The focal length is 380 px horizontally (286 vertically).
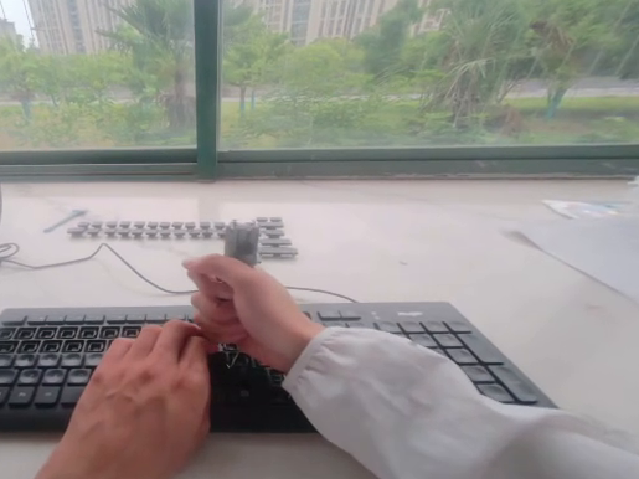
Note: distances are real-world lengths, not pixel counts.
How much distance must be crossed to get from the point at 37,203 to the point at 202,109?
0.391 m

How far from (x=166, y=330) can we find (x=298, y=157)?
67.4cm

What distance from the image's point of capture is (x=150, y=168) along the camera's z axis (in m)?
0.844

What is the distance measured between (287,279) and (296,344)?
21.6 centimetres

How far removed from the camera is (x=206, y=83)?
0.661 metres

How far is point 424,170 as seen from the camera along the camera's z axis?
3.050 ft

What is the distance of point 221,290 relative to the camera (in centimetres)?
26.4

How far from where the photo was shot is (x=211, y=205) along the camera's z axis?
66.0 centimetres

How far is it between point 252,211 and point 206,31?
0.395 metres

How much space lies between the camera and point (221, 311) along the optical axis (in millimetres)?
266

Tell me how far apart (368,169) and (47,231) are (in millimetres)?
665

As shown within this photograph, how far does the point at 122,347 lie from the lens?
23.6 cm

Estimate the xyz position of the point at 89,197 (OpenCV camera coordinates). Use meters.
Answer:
(-0.427, -0.112, 0.654)

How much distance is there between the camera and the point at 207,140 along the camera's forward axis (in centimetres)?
73.5

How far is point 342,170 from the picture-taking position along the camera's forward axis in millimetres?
888

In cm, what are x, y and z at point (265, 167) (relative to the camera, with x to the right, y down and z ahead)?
(-11.2, -20.1, 83.6)

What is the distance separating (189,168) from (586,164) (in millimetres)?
785

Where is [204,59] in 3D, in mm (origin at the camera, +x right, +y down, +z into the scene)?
(-189, -409, 651)
